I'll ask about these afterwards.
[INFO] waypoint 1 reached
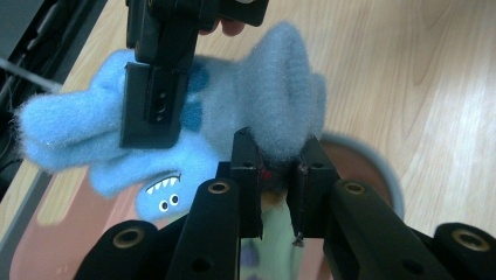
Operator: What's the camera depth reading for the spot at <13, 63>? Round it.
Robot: 52 in
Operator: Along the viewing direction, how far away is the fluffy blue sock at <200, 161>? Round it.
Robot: 4 in
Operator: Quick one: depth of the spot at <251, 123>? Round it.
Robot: 4 in
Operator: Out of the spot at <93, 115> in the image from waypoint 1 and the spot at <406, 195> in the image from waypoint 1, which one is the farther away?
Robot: The spot at <406, 195> in the image from waypoint 1
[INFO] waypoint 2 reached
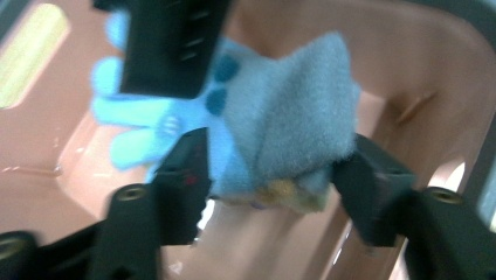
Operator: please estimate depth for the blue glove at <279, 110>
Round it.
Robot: 4 in
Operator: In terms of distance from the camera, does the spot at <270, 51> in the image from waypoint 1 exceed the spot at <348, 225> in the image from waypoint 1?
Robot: Yes
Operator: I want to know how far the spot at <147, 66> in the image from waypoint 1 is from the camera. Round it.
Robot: 4 in
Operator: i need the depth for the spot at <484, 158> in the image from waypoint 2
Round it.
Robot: 3 in
